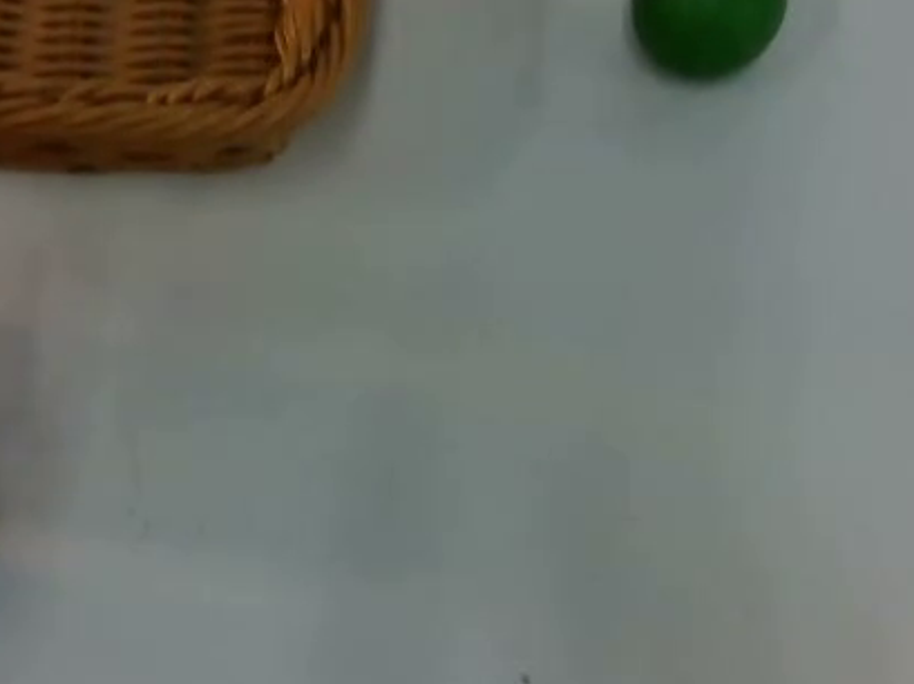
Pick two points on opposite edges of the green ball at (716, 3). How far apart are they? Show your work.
True size ≈ 4.4 cm
Edge pixels: (631, 3), (787, 3)
Size in pixels = 787 - 631 = 156 px
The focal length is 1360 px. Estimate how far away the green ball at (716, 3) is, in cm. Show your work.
Distance from the camera = focal length * true size / size in pixels = 1360 * 4.4 / 156 = 38.4 cm
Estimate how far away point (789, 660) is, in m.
0.36
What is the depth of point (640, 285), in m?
0.40
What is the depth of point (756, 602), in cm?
36.9
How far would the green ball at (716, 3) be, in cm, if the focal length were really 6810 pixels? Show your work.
Distance from the camera = focal length * true size / size in pixels = 6810 * 4.4 / 156 = 192.1 cm
